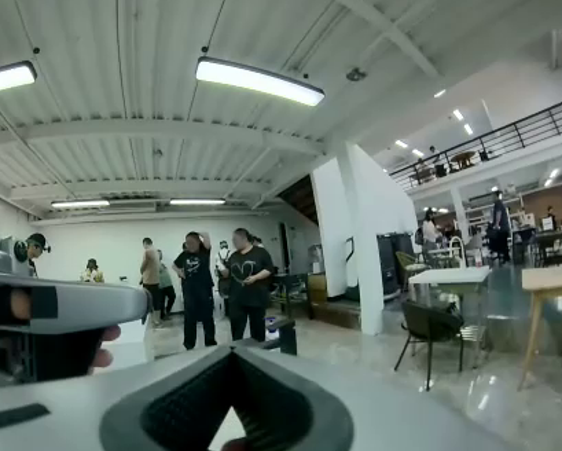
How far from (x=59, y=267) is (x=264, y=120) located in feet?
17.561

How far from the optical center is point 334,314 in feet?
10.130

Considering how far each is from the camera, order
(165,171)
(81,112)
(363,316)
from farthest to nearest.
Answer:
1. (165,171)
2. (363,316)
3. (81,112)

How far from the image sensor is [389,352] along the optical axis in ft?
6.384

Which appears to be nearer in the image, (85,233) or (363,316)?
(363,316)

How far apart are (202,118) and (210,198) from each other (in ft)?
7.039

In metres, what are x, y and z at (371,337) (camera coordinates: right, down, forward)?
(1.210, 1.375, 2.420)

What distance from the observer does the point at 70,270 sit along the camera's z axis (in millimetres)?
3146

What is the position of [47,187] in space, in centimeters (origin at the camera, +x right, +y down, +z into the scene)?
(-408.0, -84.1, 226.4)

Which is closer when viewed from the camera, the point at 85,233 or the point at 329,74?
the point at 329,74

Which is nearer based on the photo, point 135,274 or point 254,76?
point 254,76

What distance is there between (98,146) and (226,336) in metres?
3.459

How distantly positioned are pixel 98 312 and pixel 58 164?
382.0 cm

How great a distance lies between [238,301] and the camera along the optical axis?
199.2 centimetres

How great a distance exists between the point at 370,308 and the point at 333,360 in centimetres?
93.1

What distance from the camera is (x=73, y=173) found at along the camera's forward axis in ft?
7.697

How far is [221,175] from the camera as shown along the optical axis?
12.708 feet

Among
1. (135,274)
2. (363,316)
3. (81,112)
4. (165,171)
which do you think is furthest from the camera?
(135,274)

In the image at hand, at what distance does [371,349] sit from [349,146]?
8.592 ft

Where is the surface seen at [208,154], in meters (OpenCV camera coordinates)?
(-1.099, -1.137, 3.060)

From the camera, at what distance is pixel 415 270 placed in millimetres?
2736

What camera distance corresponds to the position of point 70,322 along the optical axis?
67 millimetres

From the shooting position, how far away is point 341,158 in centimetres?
299.6
